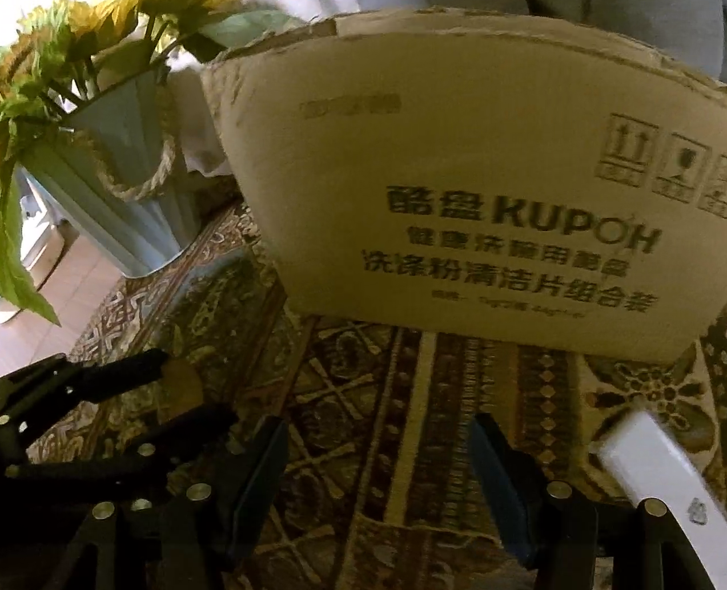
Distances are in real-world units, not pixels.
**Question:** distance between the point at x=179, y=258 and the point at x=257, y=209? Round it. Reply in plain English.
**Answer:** Best guess: 18 cm.

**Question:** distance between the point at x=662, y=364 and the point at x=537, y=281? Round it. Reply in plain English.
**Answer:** Best guess: 11 cm.

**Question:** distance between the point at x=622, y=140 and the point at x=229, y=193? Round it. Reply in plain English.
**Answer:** Best guess: 33 cm.

